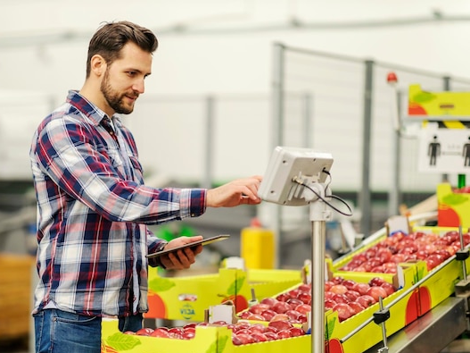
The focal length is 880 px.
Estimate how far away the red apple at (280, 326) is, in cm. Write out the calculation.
Opposite edges: (269, 326), (291, 324)
Physical span ≈ 6.2 cm
Span in pixels = √((291 − 269)² + (326 − 324)²) = 22 px
Distance = focal length × physical span ÷ span in pixels = 880 × 6.2 ÷ 22 = 248.0 cm
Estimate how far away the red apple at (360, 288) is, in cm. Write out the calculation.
Opposite edges: (353, 288), (370, 288)
Physical span ≈ 5.5 cm
Span in pixels = 370 − 353 = 17 px
Distance = focal length × physical span ÷ span in pixels = 880 × 5.5 ÷ 17 = 284.7 cm
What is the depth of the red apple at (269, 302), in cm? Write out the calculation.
Opposite edges: (259, 302), (278, 302)
Physical span ≈ 5.8 cm
Span in pixels = 278 − 259 = 19 px
Distance = focal length × physical span ÷ span in pixels = 880 × 5.8 ÷ 19 = 268.6 cm
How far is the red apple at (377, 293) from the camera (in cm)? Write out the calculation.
Opposite edges: (367, 294), (387, 294)
Physical span ≈ 6.2 cm
Span in pixels = 387 − 367 = 20 px
Distance = focal length × physical span ÷ span in pixels = 880 × 6.2 ÷ 20 = 272.8 cm
